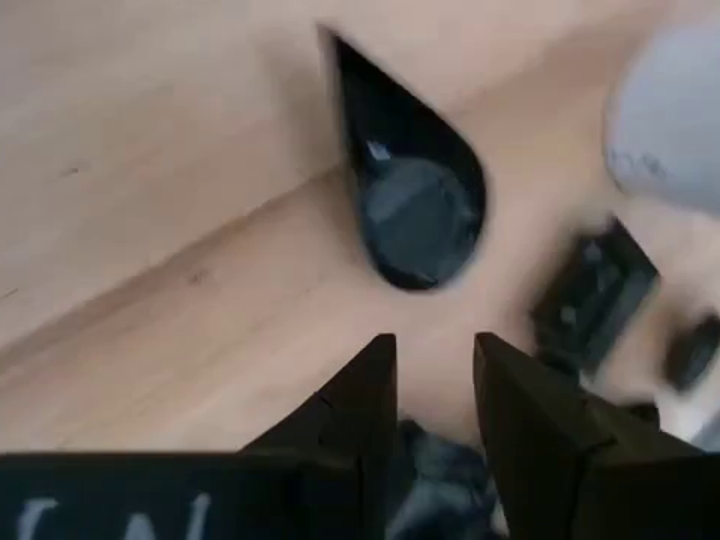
Query: depth from camera for pixel <456, 284>
Result: 18.9 cm
Query: depth from camera for pixel <552, 492>
Result: 6.5 cm
Query: depth from camera for pixel <347, 392>
Result: 7.5 cm
Query: depth from camera for pixel <701, 182>
Result: 17.4 cm
